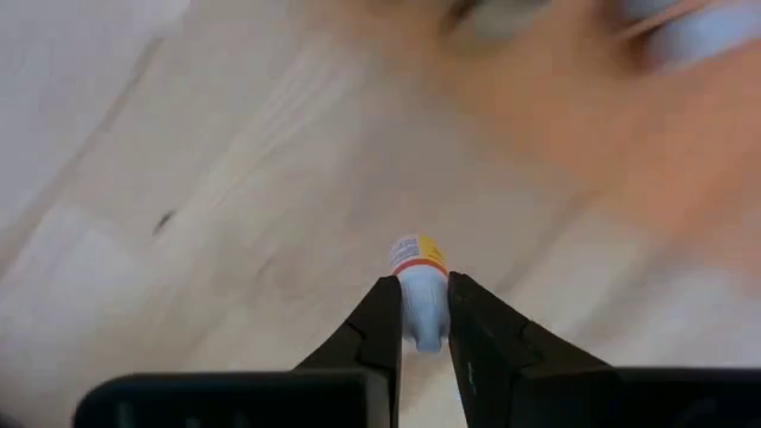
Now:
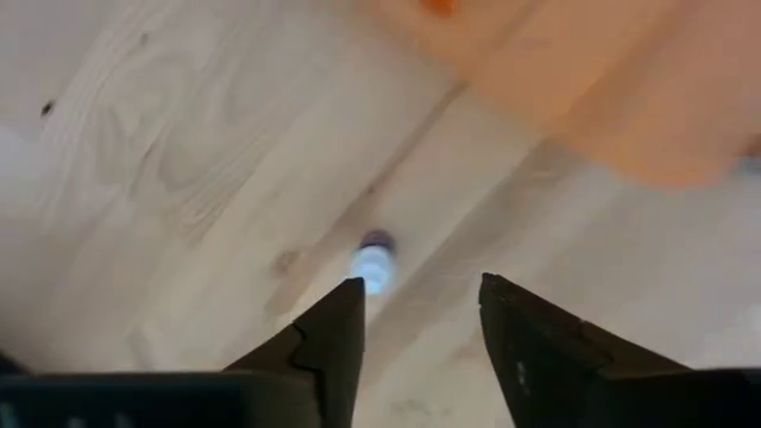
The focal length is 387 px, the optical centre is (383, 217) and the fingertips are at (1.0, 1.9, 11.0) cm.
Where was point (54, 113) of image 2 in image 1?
[172, 223]
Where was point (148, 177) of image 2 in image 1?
[266, 284]
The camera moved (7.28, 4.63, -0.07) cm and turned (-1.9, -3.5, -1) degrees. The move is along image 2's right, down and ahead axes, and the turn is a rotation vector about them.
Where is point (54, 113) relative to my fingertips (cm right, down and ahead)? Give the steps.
Same point in image 1: (172, 223)
Lens distortion: small
Without the rotation = (172, 223) rotated by (1.9, 3.5, 1) degrees = (202, 207)
Shift in x = 202 - 54 = 148 px
Pixels from centre = 202 - 383 = -181 px
Depth = (focal length × move right - pixels from centre × move ahead) / shift = (387 × 7.28 - (-181) × (-0.07)) / 148 = (2817.36 - 12.67) / 148 = 2804.69 / 148 = 19.0 cm
Right of the camera ≈ -16.4 cm
Down from the camera ≈ -5.2 cm
From the fingertips = (right, down, depth) - fingertips = (-16.4, -5.2, 19.0) - (1.0, 1.9, 11.0) = (-17.4, -7.1, 8.0) cm
If I closed now, would that point be between the fingertips? no
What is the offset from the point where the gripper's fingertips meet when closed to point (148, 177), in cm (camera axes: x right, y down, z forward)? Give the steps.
Same point in image 1: (266, 284)
Lens distortion: small
Without the rotation = (266, 284) rotated by (1.9, 3.5, 1) degrees = (291, 268)
Shift in x = 291 - 148 = 143 px
Pixels from centre = 291 - 383 = -92 px
Depth = (focal length × move right - pixels from centre × move ahead) / shift = (387 × 7.28 - (-92) × (-0.07)) / 143 = (2817.36 - 6.44) / 143 = 2810.92 / 143 = 19.7 cm
Right of the camera ≈ -12.1 cm
Down from the camera ≈ -2.1 cm
From the fingertips = (right, down, depth) - fingertips = (-12.1, -2.1, 19.7) - (1.0, 1.9, 11.0) = (-13.1, -4.0, 8.7) cm
If I closed now, would that point be between the fingertips? no
